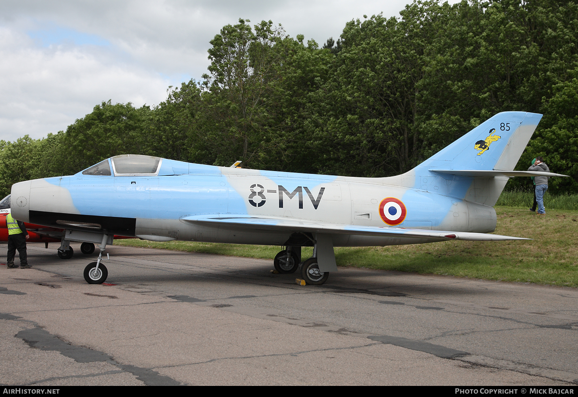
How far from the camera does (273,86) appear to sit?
38500 mm

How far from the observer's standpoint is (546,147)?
27.3 m

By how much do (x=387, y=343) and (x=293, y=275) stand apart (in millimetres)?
7207

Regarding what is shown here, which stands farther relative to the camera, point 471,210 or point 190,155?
point 190,155

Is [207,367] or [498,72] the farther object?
[498,72]

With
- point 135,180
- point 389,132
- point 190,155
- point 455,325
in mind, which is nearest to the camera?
point 455,325

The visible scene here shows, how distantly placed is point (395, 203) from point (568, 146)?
67.2 feet

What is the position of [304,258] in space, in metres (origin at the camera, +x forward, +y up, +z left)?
(16.16, -2.03, -0.51)

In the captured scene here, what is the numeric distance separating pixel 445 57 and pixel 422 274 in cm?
2456

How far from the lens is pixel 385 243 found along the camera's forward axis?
486 inches

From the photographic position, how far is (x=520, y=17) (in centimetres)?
3388

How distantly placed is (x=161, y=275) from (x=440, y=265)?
25.7ft

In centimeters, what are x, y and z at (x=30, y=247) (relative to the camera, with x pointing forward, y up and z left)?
(2316, -237, 1254)

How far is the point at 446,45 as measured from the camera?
35281mm

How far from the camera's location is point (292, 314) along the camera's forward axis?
766 centimetres

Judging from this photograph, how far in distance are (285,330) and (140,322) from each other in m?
2.07

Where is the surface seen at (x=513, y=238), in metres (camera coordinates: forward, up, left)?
(9.57, -0.80, -4.49)

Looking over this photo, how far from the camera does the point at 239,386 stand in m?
4.17

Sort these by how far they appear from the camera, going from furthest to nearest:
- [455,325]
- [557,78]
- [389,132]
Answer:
[389,132] > [557,78] > [455,325]

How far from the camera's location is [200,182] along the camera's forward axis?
1135 centimetres

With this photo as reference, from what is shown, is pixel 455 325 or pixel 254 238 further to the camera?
pixel 254 238

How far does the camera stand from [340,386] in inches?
166

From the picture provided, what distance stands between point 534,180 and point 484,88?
1850 cm
